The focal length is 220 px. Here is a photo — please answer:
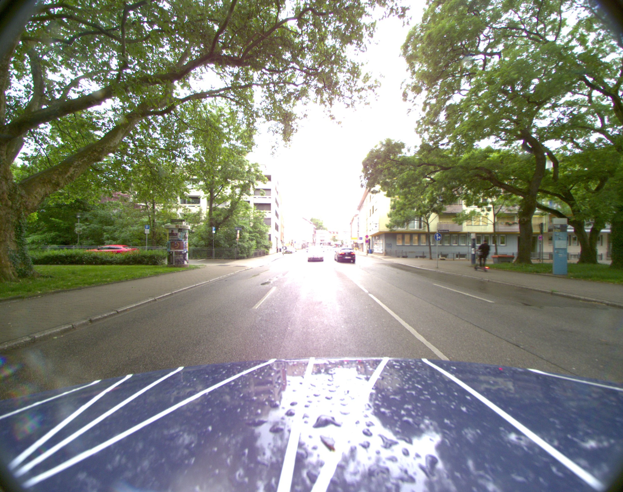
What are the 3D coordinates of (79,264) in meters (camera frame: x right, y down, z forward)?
(-17.38, 1.22, 16.28)

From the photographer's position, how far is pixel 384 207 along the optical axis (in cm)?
3352

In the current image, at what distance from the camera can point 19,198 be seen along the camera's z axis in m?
7.22

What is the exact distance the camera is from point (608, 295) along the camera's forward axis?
7.25 meters

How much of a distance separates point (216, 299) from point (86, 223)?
3004 cm

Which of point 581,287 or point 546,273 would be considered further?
point 546,273

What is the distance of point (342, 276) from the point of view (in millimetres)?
11923

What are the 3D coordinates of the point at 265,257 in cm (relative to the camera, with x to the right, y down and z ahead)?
(-660, 121, 3038)

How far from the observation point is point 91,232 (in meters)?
24.1

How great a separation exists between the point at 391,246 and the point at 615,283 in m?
26.1

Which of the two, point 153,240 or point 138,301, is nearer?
point 138,301

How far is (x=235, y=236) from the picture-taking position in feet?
85.4

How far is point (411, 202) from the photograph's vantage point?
21010mm

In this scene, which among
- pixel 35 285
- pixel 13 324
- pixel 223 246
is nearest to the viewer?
pixel 13 324

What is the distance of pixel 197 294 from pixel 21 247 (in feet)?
19.2

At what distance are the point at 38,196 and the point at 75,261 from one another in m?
11.3

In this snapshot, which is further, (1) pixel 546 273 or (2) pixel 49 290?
(1) pixel 546 273

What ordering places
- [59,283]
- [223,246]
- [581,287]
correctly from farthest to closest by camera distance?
[223,246] > [581,287] > [59,283]

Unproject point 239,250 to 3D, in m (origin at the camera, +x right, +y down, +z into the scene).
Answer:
(-8.01, 0.28, 24.03)

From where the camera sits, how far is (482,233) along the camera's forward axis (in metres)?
35.0

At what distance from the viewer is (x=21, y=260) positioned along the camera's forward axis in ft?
23.8

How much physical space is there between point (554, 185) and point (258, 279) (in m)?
20.5

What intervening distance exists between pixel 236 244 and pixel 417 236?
27.2 meters
